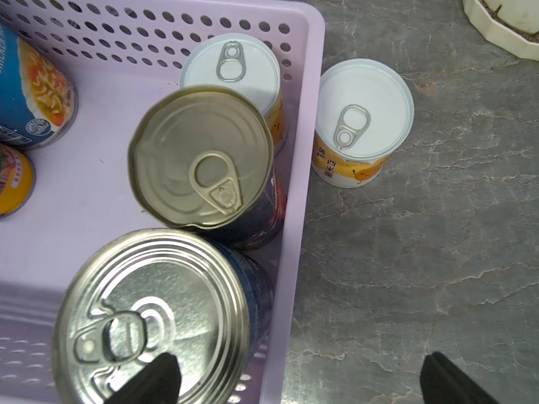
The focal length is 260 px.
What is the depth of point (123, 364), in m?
0.112
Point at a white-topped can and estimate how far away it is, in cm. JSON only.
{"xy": [366, 102], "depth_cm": 19.1}
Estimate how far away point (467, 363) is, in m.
0.214
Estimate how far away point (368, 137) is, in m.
0.187
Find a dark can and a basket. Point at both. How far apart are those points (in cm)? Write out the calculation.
Dark can: at (204, 179), depth ≈ 13.2 cm
Basket: at (2, 268), depth ≈ 22.9 cm
Difference across the image ≈ 22.2 cm
Depth difference = 22.9 - 13.2 = 9.7 cm
Straight-line distance = √(difference across the image² + depth difference²) = √(22.2² + 9.7²) = 24.2 cm
